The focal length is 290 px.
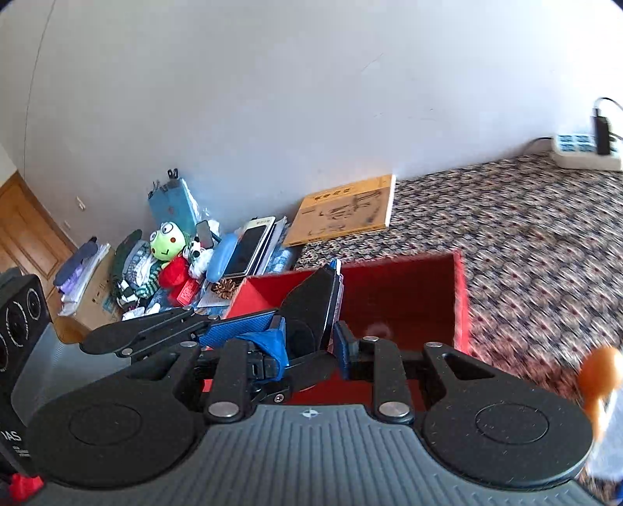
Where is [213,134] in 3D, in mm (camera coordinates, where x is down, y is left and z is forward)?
(-319, 261, 699)

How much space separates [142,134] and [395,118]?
76.8 centimetres

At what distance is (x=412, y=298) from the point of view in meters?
0.317

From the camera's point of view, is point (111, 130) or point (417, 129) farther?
point (111, 130)

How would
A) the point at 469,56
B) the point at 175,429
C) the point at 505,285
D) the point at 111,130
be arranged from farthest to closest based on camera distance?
the point at 111,130 → the point at 469,56 → the point at 505,285 → the point at 175,429

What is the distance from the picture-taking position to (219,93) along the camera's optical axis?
61.0cm

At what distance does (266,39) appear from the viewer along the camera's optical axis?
0.483 metres

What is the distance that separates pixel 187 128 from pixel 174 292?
1.530 feet

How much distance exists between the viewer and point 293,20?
0.437m

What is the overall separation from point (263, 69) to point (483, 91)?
45.9cm

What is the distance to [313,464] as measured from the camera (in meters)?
0.042

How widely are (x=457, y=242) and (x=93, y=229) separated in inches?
73.56

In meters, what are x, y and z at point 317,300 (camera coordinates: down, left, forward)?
(0.023, -0.003, 0.138)

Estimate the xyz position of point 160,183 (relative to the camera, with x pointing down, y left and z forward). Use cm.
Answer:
(-24.5, 52.7, 89.8)

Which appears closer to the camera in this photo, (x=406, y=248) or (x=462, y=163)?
(x=406, y=248)

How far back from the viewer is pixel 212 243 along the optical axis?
2.529 ft

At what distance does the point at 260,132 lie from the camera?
659 mm

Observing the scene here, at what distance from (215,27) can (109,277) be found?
992mm

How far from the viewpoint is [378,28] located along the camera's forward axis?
1.329 feet

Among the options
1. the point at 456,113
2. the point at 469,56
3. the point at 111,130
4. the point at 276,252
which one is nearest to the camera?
the point at 469,56

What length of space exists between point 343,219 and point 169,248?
538mm

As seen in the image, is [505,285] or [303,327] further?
[505,285]

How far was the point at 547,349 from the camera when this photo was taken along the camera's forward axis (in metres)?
0.227
